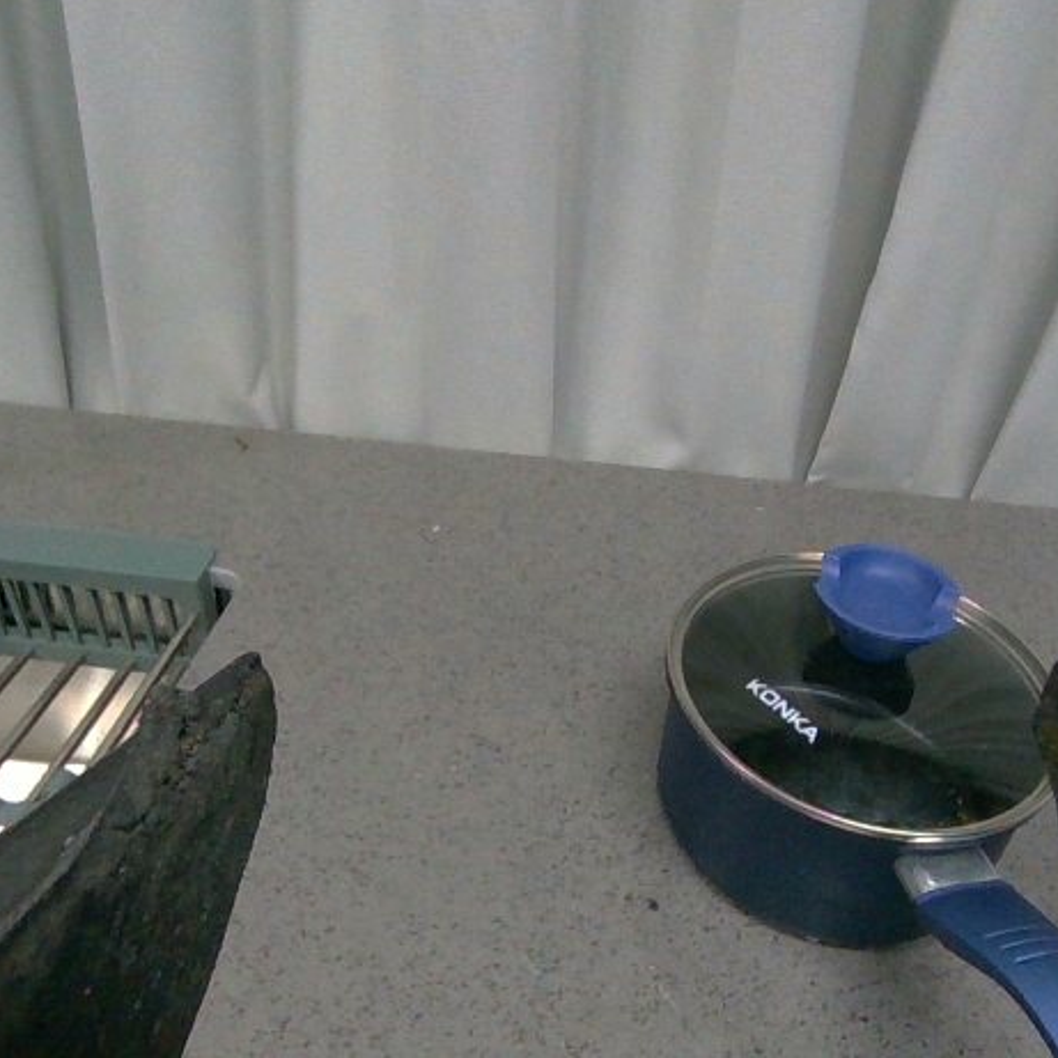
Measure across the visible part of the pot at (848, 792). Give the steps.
Physical size ≈ 15.5 cm
Edge pixels: (857, 946), (1002, 628)
Size in the image = √((1002 − 857)² + (946 − 628)²) = 349 px
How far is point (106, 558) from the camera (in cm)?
57.9
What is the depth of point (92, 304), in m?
0.702
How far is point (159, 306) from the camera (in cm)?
68.0
